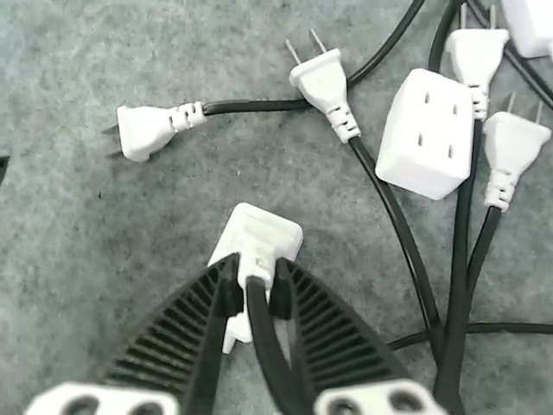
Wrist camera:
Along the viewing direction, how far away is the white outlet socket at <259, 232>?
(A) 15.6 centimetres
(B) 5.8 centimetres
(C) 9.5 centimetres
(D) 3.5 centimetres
(A) 15.6 centimetres
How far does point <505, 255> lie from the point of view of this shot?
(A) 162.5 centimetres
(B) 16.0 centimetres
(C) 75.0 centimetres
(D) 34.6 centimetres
(B) 16.0 centimetres
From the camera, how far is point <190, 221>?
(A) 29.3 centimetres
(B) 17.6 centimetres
(B) 17.6 centimetres
